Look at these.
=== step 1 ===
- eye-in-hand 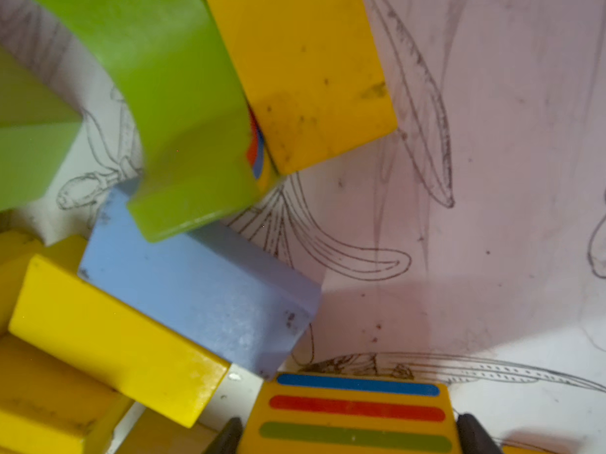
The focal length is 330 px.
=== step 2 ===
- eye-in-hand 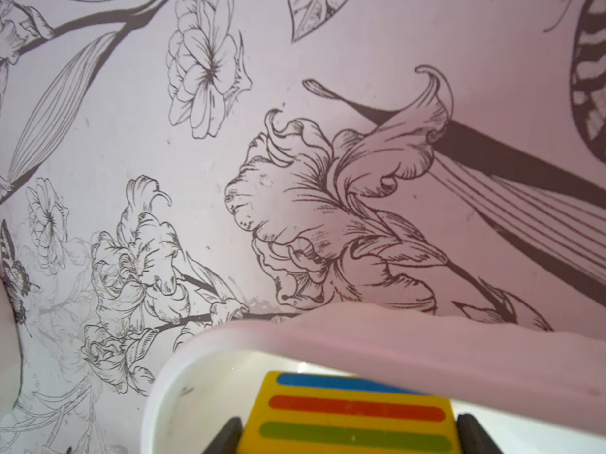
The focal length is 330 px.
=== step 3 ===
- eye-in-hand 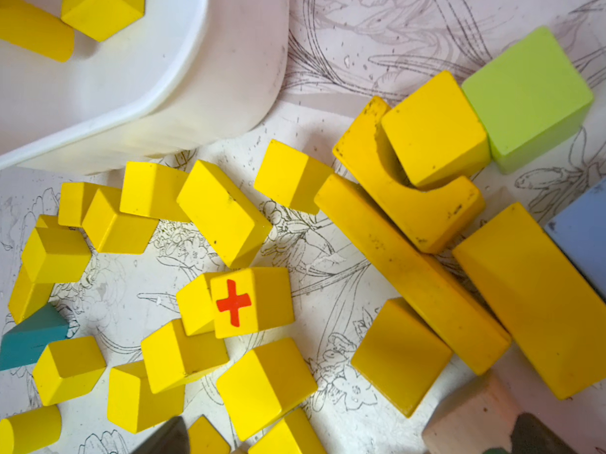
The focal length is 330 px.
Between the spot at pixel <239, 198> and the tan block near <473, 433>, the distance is one hundred fifty-four millimetres.
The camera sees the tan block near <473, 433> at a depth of one hundred one millimetres.
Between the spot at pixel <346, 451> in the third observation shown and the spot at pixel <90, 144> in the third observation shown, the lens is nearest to the spot at pixel <346, 451> in the third observation shown.
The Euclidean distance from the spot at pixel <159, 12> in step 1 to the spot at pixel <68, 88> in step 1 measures forty-three millimetres.
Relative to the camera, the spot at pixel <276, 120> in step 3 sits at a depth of two hundred one millimetres.
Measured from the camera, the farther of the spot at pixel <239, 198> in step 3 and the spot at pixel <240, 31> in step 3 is the spot at pixel <239, 198> in step 3.
